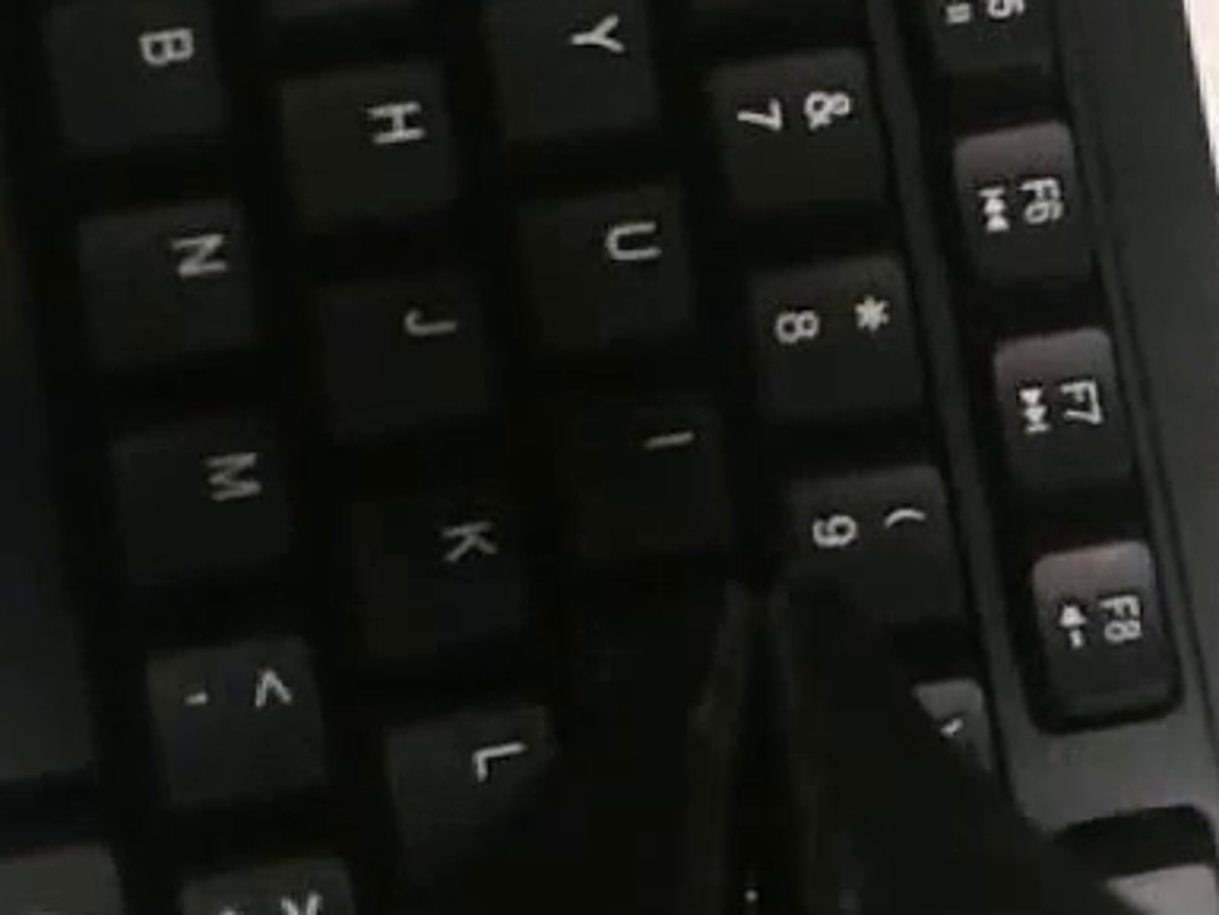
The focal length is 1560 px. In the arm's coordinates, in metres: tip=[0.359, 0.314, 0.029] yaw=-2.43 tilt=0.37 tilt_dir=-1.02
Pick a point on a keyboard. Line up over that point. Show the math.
Keyboard: at (362, 118)
Spot straight below the gripper: (735, 715)
Offset right in the image ≈ -0.034 m
Offset up in the image ≈ 0.053 m
Image right, in the arm's axes = (cos(yaw), sin(yaw)) = (cos(-2.43), sin(-2.43)) = (-0.757, -0.653)
Image up, in the arm's axes = (-sin(yaw), cos(yaw)) = (0.653, -0.757)
Move = offset right * image right + offset up * image up = -0.034 * (-0.757, -0.653) + 0.053 * (0.653, -0.757) = (0.060, -0.018) m
Target = tip + move = (0.359, 0.314) + (0.060, -0.018) = (0.419, 0.296) m
Distance to move = sqrt(0.060^2 + (-0.018)^2) = 0.063 m
Lined up before moving (within 0.02 m)? 0.063 >= 0.02, so no
